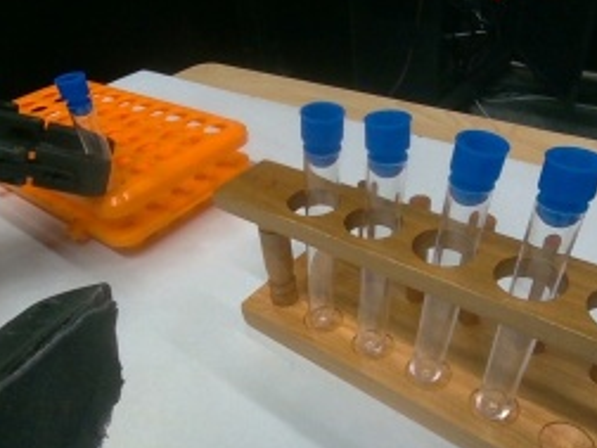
<question>If you push the blue cap at pixel (479, 148) toward the centre of the photo, on which side of it are you, right or left?</question>
<answer>Right.</answer>
<question>Does moving the blue-capped test tube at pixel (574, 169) to the image centre require decreasing its x-coordinate?</question>
<answer>Yes.</answer>
<question>If you cut the photo vertically between the blue-capped test tube and the blue cap at pixel (479, 148), would the blue cap at pixel (479, 148) be on the right-hand piece?</question>
<answer>No.</answer>
